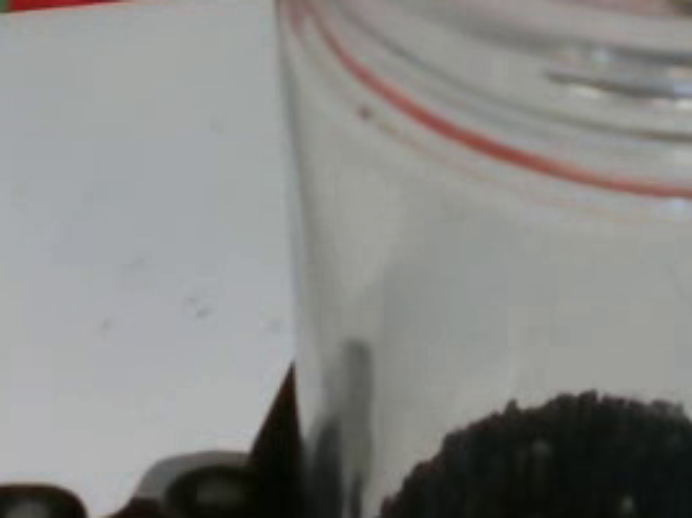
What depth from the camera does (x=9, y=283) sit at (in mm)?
656

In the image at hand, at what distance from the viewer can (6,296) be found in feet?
2.132

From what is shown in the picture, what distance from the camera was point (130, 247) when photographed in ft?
2.184

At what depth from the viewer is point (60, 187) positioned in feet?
2.322

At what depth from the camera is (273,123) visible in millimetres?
724

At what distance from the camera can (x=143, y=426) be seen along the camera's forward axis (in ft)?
1.899

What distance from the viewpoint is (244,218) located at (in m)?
0.670

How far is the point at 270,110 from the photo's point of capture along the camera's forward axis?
0.734 metres

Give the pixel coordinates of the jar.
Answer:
(677, 270)
